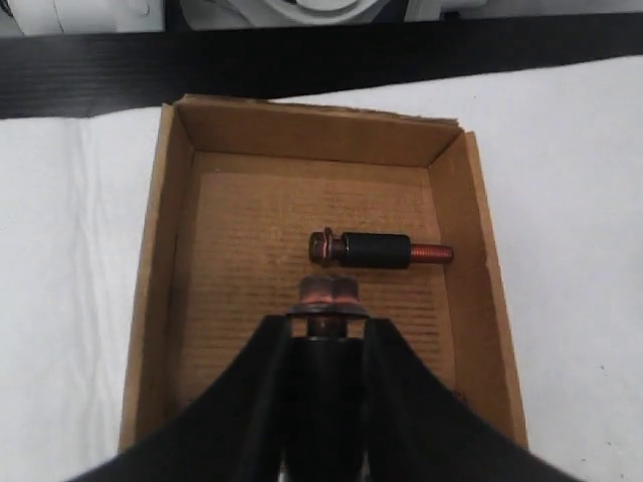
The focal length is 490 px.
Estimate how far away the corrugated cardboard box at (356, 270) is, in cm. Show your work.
Physical size ~ 15.9 cm
Opposite edges: (137, 272), (499, 270)
Apparent size = sqrt((499 - 137)**2 + (272 - 270)**2) = 362 px
Depth = focal length * physical size / apparent size = 490 * 15.9 / 362 = 21.5 cm
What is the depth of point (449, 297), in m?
0.258
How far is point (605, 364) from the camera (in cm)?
26.3
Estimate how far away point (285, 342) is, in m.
0.101
